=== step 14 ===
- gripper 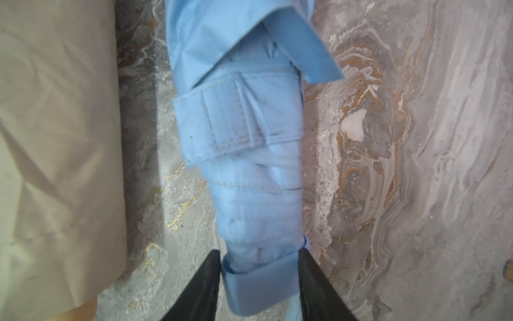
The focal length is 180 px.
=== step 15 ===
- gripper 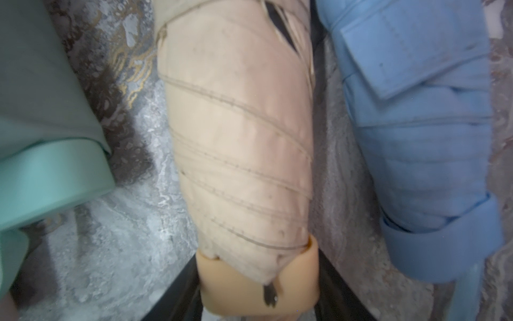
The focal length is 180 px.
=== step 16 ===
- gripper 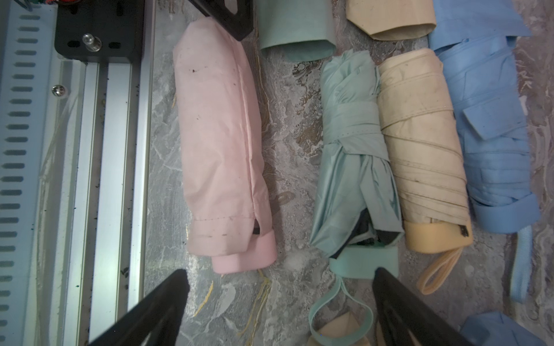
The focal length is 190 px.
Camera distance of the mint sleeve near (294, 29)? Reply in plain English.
The z-distance from the camera to the mint sleeve near (294, 29) is 163 millimeters.

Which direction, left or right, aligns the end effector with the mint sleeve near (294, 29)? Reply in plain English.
For alignment with the mint sleeve near (294, 29), the direction of travel is right.

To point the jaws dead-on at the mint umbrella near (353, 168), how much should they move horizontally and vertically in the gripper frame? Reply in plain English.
The gripper is lined up with the mint umbrella near (353, 168) once it moves 56 millimeters to the right and 24 millimeters up.

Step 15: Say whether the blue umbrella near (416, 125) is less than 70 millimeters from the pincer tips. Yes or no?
No.

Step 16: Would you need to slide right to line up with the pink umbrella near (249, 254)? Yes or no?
No.

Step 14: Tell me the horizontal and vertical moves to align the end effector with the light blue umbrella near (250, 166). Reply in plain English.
The lateral and vertical move bringing the gripper in line with the light blue umbrella near (250, 166) is 4 millimeters to the left and 47 millimeters up.

